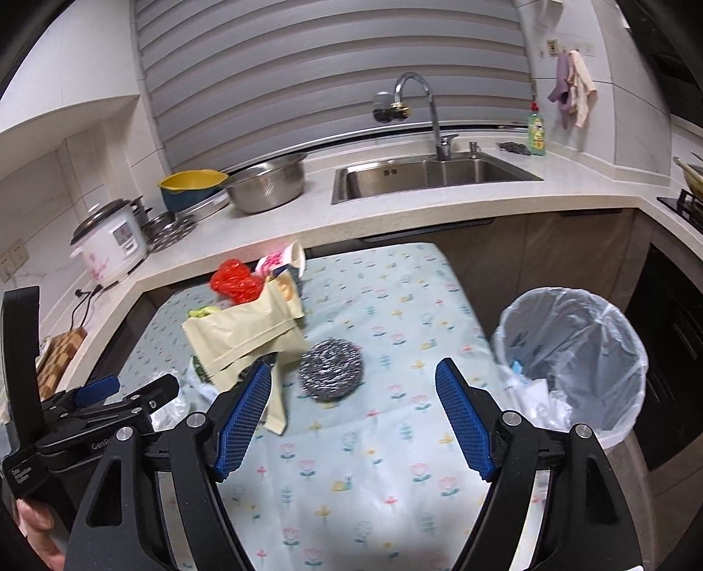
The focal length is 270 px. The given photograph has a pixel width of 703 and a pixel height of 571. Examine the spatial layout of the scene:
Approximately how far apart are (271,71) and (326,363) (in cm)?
107.0

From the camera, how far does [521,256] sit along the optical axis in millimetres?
588

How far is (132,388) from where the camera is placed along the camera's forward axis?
364 mm

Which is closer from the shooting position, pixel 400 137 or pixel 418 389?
pixel 418 389

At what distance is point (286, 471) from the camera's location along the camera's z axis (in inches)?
9.05

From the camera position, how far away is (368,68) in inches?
29.94

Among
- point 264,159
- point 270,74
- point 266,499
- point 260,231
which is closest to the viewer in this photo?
point 266,499

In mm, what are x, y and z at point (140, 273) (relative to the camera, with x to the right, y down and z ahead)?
(-618, -63, 611)

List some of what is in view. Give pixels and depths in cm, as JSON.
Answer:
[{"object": "scouring ball", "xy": [331, 369], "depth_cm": 28.6}, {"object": "sink", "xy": [435, 174], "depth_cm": 89.6}, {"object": "lined trash bin", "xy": [571, 352], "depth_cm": 36.4}]

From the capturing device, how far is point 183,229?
788mm

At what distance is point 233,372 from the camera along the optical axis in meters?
0.258

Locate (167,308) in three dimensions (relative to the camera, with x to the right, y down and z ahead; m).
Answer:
(-0.463, 0.034, 0.564)

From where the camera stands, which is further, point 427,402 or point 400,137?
point 400,137

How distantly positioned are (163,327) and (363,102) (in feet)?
3.272

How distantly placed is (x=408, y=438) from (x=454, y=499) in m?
0.080

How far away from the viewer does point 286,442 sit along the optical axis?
25.8cm

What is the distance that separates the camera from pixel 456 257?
58.6cm

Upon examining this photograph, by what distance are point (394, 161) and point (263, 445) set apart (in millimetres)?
952
